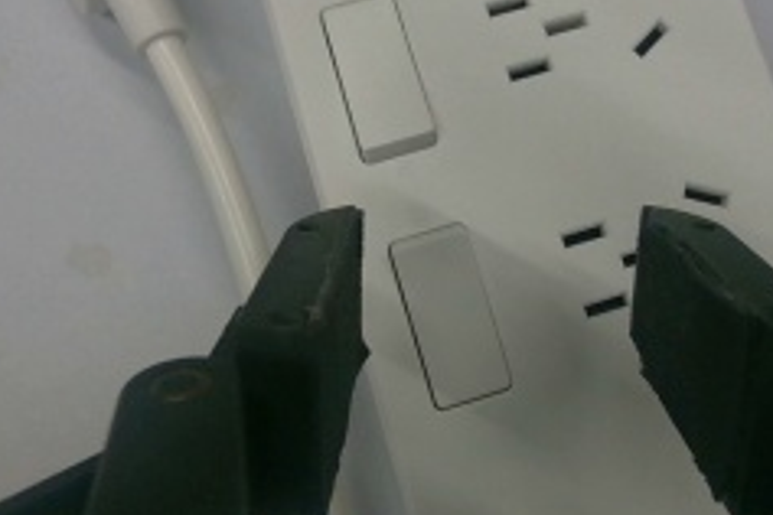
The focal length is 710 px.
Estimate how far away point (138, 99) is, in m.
0.15
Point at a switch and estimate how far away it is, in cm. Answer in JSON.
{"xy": [435, 255], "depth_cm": 12.2}
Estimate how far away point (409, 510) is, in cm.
11.7
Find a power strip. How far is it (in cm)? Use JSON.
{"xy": [536, 96], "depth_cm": 12.7}
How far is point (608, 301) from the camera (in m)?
0.12
